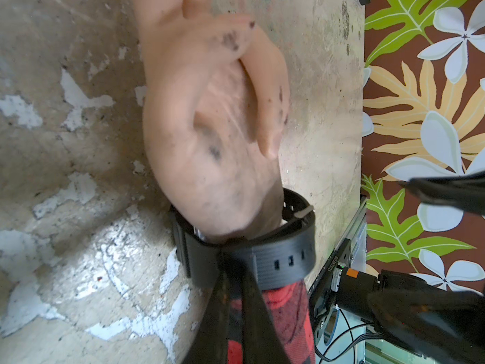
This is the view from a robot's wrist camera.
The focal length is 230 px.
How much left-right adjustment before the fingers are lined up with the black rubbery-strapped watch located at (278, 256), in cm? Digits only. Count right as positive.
1.7
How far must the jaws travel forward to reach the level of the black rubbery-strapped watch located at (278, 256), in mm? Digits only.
7
